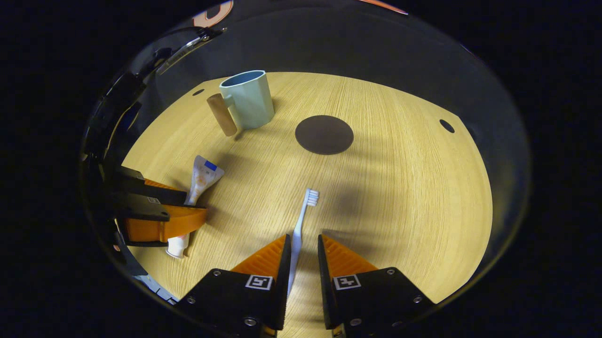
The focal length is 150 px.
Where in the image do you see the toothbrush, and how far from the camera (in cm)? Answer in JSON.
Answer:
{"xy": [301, 220], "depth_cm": 15.9}

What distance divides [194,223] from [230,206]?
0.056m

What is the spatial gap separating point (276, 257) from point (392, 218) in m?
0.142

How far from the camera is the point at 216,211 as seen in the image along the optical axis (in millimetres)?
169

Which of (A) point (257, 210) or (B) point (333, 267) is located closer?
(B) point (333, 267)

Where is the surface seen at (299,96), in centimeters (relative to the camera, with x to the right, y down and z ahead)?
(-0.8, -19.7, 30.1)

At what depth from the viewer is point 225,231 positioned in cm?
15.4

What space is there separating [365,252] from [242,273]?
0.131m

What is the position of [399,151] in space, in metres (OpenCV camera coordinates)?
(0.157, -0.040, 0.207)

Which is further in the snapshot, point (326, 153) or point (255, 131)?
point (255, 131)

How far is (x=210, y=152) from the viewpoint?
0.224m

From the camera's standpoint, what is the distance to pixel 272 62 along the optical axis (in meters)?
0.374

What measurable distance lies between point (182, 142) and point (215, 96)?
0.607 ft

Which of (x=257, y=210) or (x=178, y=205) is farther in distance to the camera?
(x=257, y=210)

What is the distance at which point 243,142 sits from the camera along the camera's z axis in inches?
9.09

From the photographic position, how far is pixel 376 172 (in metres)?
0.189

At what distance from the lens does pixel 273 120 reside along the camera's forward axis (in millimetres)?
255

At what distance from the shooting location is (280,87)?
33.8 centimetres
